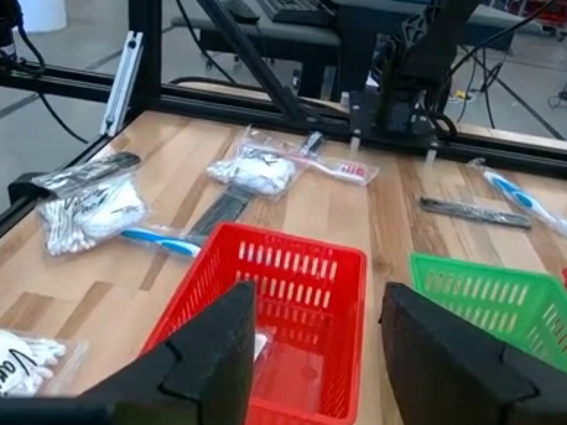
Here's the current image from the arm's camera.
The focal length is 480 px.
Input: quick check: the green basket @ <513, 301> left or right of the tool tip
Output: Right for the green basket @ <513, 301>.
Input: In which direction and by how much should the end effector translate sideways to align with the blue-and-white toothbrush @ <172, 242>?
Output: Probably 99 mm to the left.
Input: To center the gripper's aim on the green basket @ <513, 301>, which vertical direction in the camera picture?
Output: Down from the camera's view.
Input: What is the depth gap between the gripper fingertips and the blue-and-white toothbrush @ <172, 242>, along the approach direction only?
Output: Roughly 278 mm.
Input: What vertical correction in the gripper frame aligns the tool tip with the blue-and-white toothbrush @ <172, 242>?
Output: Shift 105 mm down.
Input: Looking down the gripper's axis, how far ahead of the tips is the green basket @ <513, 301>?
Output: 217 mm along the approach axis.
